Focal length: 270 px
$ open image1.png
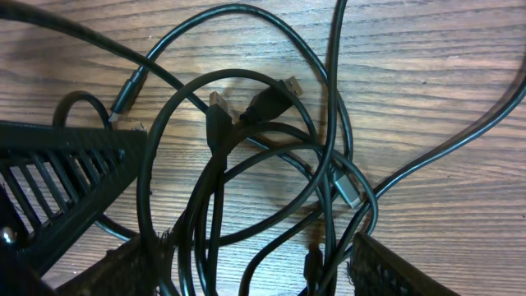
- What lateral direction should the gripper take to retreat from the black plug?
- Right
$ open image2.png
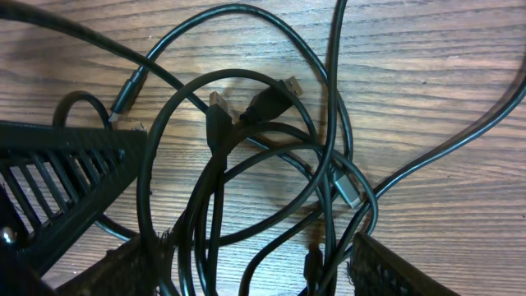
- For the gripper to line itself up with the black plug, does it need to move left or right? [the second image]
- Left
